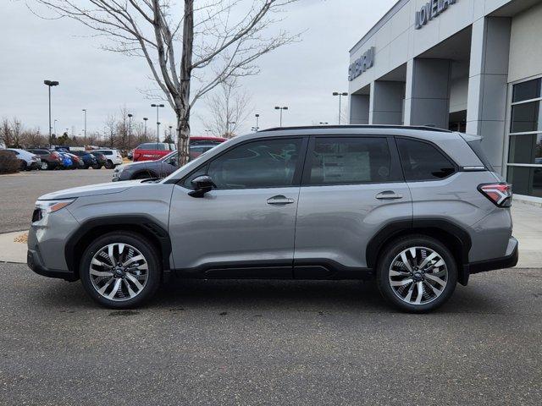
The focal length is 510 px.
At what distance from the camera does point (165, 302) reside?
5254 millimetres

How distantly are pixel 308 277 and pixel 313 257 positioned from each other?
0.66ft

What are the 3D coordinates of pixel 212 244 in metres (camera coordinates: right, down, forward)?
(-0.55, 0.39, 4.77)

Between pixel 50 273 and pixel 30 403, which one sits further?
pixel 50 273

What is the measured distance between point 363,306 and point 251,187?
66.4 inches

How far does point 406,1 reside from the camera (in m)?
21.1

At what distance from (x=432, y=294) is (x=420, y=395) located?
1754mm

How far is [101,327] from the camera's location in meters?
4.48

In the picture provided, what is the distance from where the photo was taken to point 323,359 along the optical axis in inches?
150

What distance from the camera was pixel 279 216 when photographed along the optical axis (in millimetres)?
4746

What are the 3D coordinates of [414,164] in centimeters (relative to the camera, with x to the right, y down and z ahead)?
(140, -38, 494)

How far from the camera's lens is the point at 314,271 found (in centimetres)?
479

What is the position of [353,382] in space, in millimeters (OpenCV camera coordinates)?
(560, 1221, 3438)

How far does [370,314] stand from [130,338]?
2.25m

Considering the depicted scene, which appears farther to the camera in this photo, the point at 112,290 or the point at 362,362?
the point at 112,290

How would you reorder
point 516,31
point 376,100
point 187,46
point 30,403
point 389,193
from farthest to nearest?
point 376,100 → point 516,31 → point 187,46 → point 389,193 → point 30,403

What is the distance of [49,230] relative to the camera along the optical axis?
4.84 metres

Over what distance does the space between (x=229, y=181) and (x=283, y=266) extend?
0.98 metres

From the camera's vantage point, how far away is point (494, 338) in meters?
4.30

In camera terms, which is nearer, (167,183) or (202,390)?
(202,390)

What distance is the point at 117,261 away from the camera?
16.0ft

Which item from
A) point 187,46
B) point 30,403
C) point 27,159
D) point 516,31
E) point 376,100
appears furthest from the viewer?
point 27,159

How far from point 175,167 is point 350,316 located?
985cm
